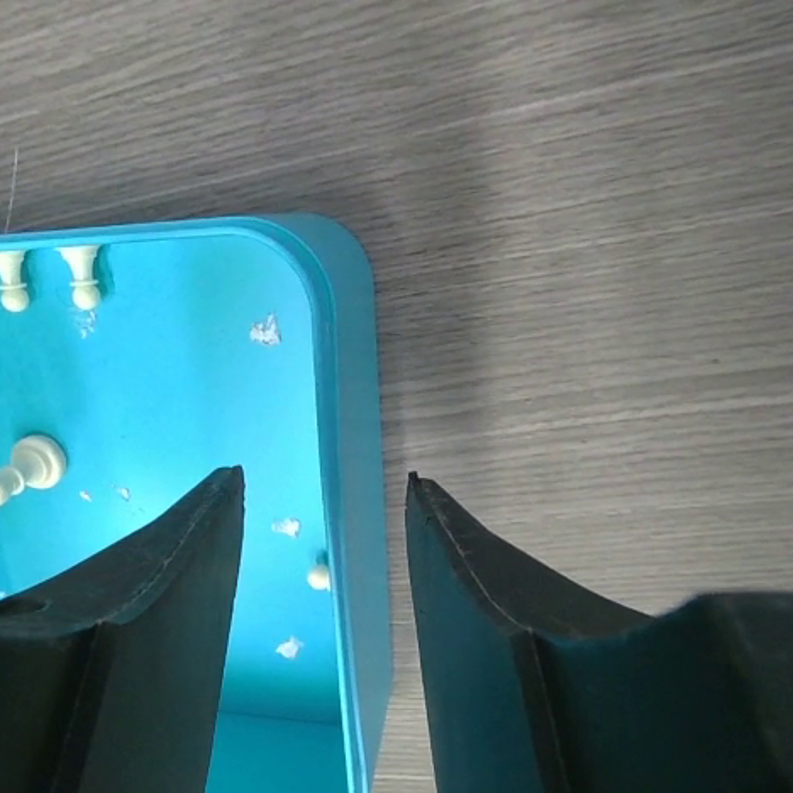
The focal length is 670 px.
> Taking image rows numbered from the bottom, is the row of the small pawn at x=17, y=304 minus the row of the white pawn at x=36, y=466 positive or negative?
Positive.
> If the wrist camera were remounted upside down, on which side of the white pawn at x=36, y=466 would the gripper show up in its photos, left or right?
Left.
